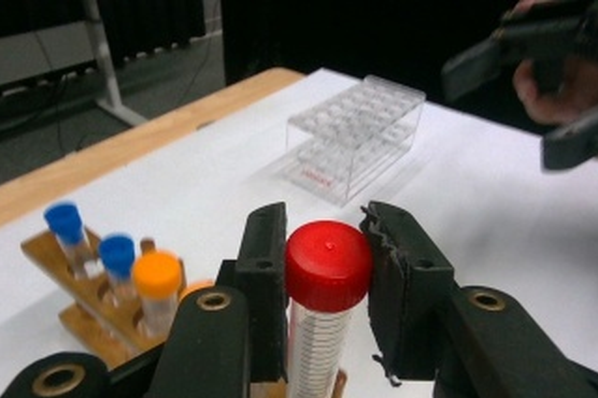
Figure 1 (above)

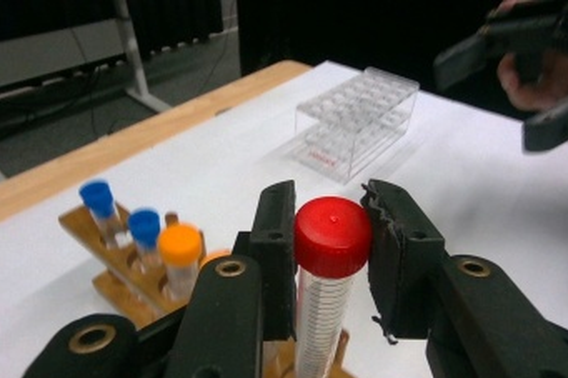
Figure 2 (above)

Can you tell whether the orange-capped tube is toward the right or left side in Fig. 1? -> left
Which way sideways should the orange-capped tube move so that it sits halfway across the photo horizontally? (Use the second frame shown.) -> right
